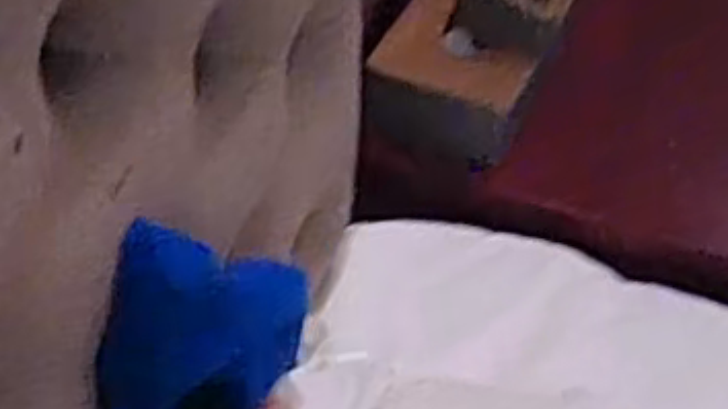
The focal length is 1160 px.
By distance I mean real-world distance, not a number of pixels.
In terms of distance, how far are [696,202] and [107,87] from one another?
995 mm

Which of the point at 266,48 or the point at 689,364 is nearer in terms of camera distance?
the point at 266,48

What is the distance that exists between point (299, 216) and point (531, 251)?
0.268 m

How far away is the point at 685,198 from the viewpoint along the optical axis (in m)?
1.326

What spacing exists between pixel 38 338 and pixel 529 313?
0.543 meters

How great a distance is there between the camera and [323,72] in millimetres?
703

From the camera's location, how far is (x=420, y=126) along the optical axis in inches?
42.58

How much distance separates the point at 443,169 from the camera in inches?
42.31

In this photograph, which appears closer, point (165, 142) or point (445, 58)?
point (165, 142)

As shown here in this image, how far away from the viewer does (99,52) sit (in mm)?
414

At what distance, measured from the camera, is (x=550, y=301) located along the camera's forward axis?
35.89 inches

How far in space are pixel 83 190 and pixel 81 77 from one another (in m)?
0.044

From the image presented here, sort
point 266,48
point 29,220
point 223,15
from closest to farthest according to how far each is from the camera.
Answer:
1. point 29,220
2. point 223,15
3. point 266,48

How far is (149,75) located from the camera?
45.3 centimetres

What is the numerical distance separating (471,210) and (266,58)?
0.500 m

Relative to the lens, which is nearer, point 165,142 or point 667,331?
point 165,142

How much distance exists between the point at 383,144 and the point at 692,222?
1.289 feet

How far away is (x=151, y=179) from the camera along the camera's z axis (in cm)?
47.7

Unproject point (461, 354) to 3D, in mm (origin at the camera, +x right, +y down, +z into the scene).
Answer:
(74, 114, 882)

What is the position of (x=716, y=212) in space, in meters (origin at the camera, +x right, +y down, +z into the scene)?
(0.381, 0.009, 1.257)

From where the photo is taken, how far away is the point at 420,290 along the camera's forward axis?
90.0 centimetres

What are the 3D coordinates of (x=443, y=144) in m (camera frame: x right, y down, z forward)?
(0.073, -0.055, 1.071)

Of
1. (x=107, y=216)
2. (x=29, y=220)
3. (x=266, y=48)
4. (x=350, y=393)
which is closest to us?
(x=29, y=220)
